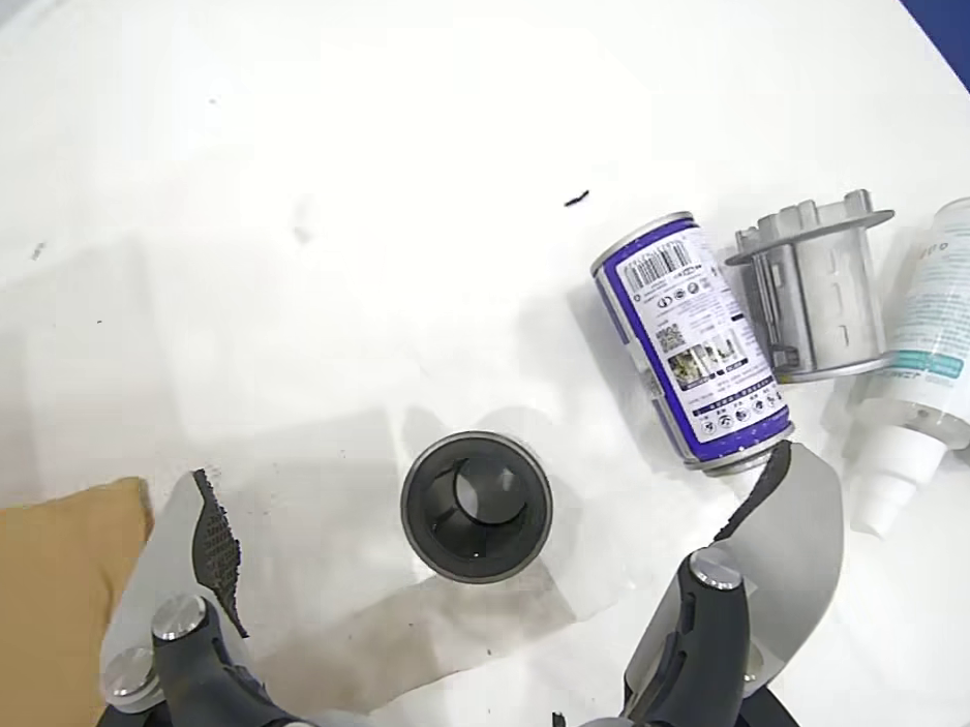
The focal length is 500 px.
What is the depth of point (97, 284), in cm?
26.3
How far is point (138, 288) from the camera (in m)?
0.260
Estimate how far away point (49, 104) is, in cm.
26.9
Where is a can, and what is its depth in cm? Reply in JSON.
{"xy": [691, 340], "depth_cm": 18.0}
